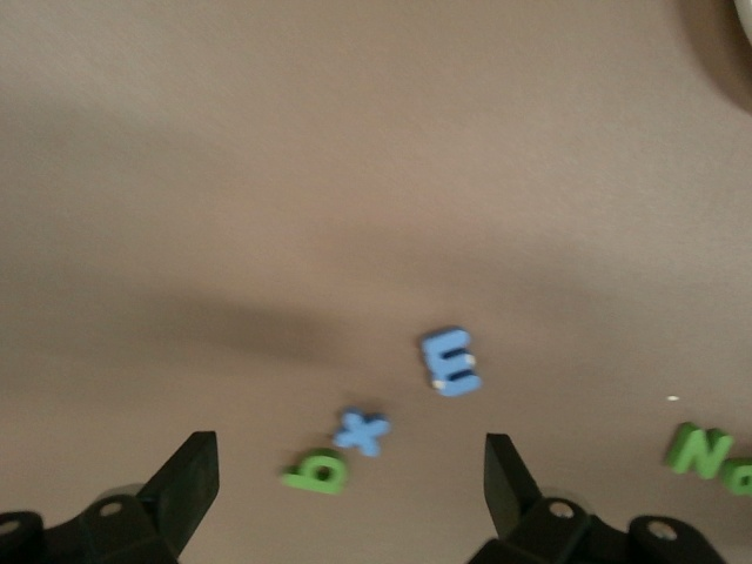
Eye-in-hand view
Input: How far in the gripper's pointing direction does the small green letter at pixel x=698, y=447 lie beyond the fingertips?
(a) 5.4 centimeters
(b) 11.1 centimeters
(c) 22.9 centimeters
Output: b
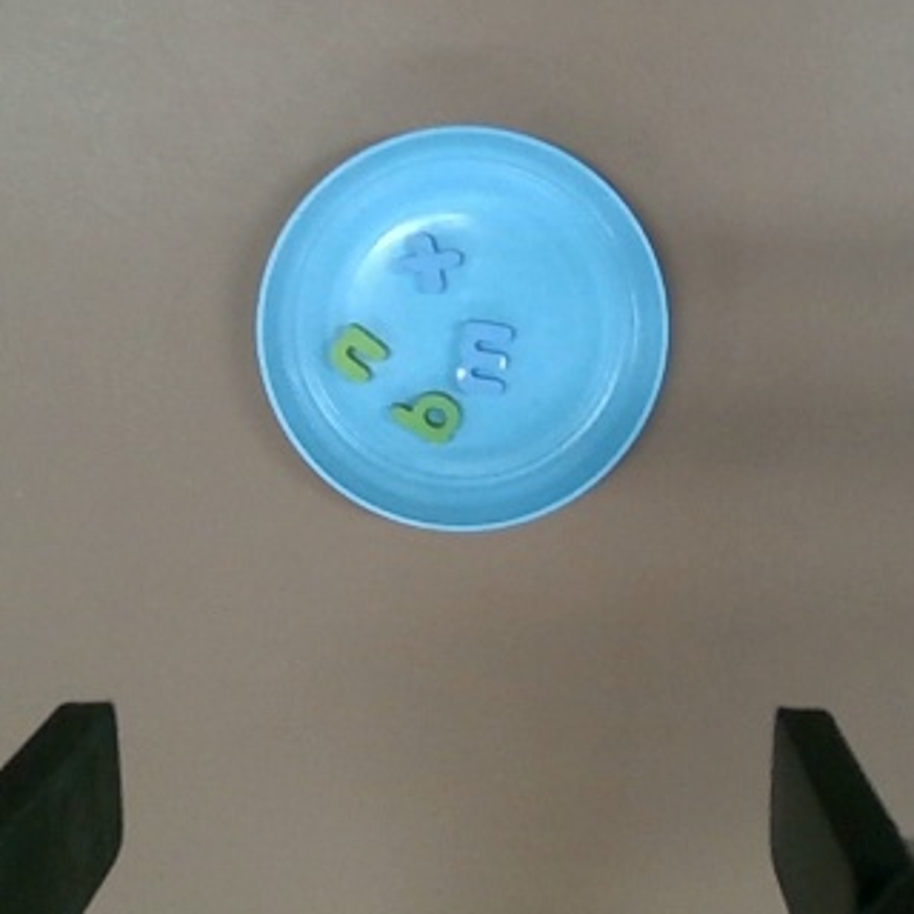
Input: How far in the gripper's pointing direction does the blue plate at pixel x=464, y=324 lie beyond the fingertips?
(a) 40.0 centimeters
(b) 23.9 centimeters
(c) 14.3 centimeters
(d) 8.5 centimeters
Output: a
